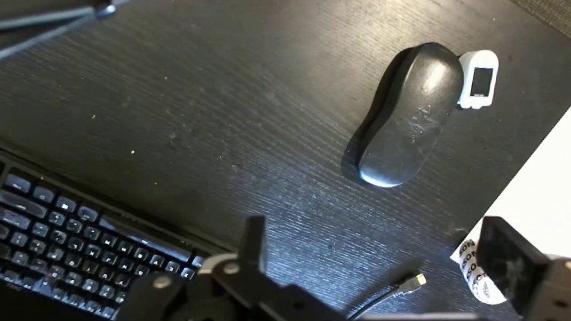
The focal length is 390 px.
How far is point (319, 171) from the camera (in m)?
0.49
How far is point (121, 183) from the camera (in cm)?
45.9
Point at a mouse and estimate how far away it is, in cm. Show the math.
Position in the image: (402, 132)
Edge pixels: (377, 185), (444, 46)
Span in pixels = sqrt((444 - 377)^2 + (185 - 46)^2) = 154 px
Actual span ≈ 17.1 cm
Depth = focal length * actual span / span in pixels = 390 * 17.1 / 154 = 43.3 cm
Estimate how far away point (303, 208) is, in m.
0.50
